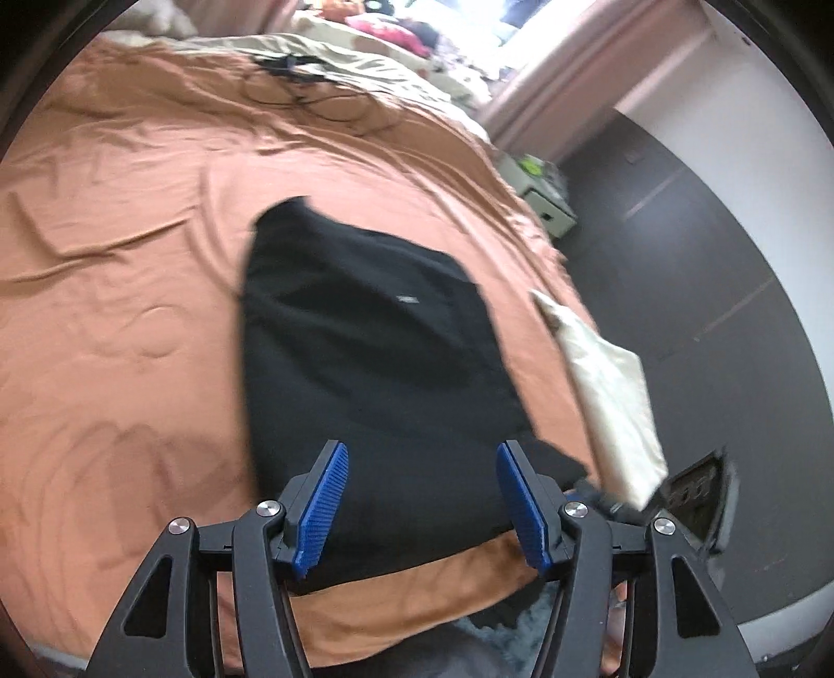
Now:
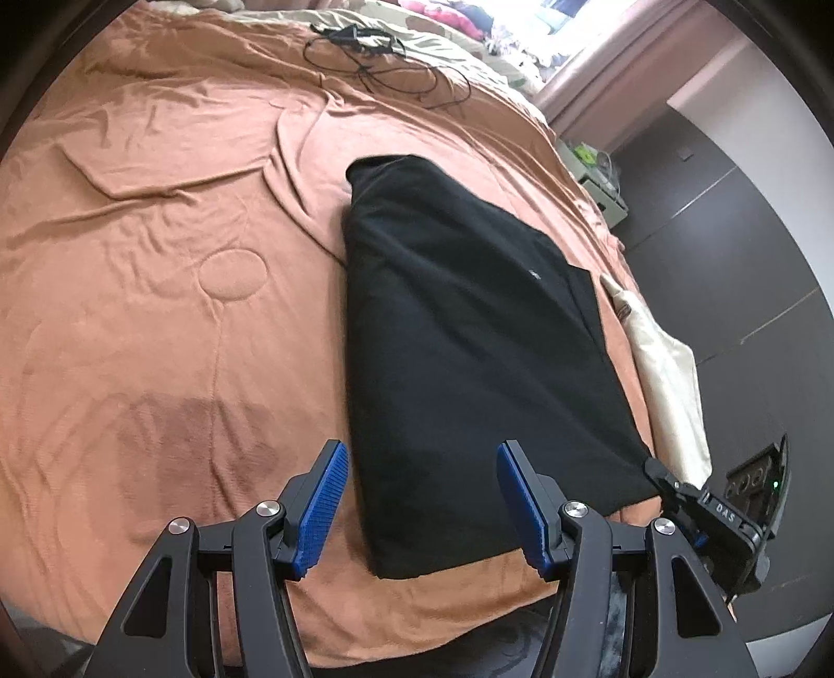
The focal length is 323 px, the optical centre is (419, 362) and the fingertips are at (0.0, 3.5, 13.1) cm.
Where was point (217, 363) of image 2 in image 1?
[148, 413]
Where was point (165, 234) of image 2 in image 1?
[103, 295]
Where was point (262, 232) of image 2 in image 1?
[183, 288]
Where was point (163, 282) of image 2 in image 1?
[103, 342]
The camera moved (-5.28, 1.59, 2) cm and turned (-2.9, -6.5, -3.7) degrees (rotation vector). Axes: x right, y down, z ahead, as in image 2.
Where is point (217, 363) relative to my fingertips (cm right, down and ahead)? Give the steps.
In image 1: (148, 413)
Lens distortion: too large to triangulate
Depth ≈ 17.4 cm
Right of the camera ≈ -12.6 cm
Down from the camera ≈ 0.1 cm
Offset = (right, down, depth) - fingertips = (-12.6, 0.1, 17.4) - (0.0, 3.5, 13.1) = (-12.6, -3.4, 4.3) cm
Would the fingertips close on that exact spot? no
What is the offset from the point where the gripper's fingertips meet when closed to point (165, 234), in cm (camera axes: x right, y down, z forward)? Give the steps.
In image 1: (103, 295)
Lens distortion: too large to triangulate
Depth ≈ 18.6 cm
Right of the camera ≈ -20.7 cm
Down from the camera ≈ -10.4 cm
Offset = (right, down, depth) - fingertips = (-20.7, -10.4, 18.6) - (0.0, 3.5, 13.1) = (-20.7, -13.9, 5.5) cm
Would the fingertips close on that exact spot? no
